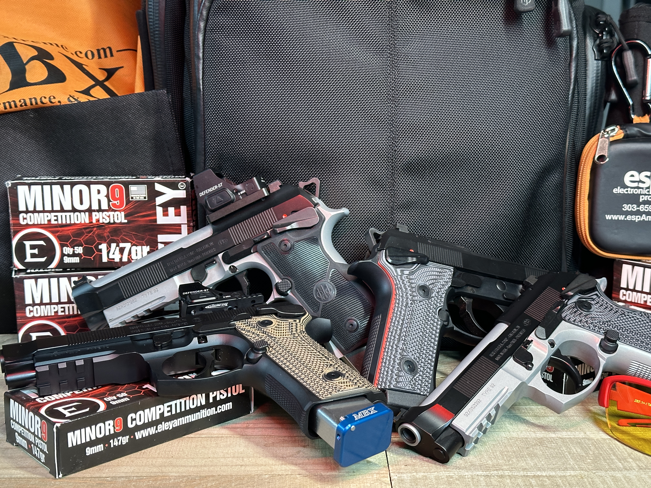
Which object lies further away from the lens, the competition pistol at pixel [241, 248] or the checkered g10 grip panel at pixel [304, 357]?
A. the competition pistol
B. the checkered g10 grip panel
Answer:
A
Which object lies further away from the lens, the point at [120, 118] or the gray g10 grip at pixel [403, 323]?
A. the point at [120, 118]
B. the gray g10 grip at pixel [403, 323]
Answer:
A
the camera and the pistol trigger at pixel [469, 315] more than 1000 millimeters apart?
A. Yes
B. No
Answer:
B
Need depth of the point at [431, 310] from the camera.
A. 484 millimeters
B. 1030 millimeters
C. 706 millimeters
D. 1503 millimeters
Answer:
A
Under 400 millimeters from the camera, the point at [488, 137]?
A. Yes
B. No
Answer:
B
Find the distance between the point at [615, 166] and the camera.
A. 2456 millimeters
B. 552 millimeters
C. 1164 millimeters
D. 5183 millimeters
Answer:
B
